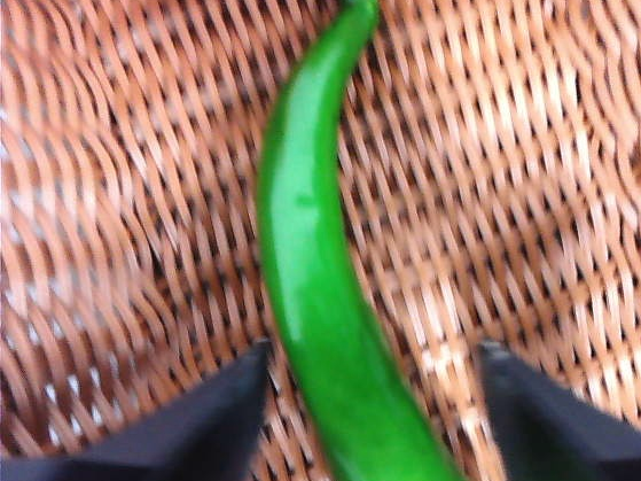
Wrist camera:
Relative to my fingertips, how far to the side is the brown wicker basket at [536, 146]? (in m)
Something like 0.047 m right.
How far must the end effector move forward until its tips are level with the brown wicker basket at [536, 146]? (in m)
Around 0.038 m to go.
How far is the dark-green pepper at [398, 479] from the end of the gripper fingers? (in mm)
Around 29 mm to the dark-green pepper at [398, 479].
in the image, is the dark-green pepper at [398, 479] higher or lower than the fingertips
In the image, the dark-green pepper at [398, 479] appears lower than the fingertips.
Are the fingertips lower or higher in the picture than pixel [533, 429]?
In the picture, the fingertips appear higher than pixel [533, 429].
